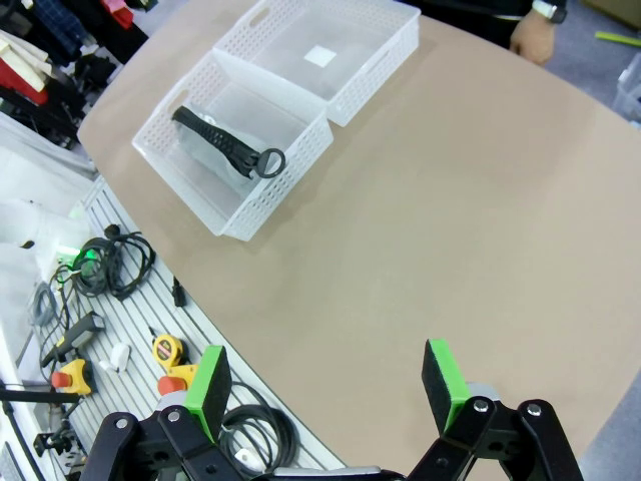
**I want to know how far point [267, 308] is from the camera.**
0.471 metres

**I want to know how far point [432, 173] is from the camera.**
0.446 metres

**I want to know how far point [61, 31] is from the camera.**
1.180 metres

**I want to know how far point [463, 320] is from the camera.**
0.388 metres

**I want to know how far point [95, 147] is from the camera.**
0.720 metres

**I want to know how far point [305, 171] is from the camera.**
0.506 metres

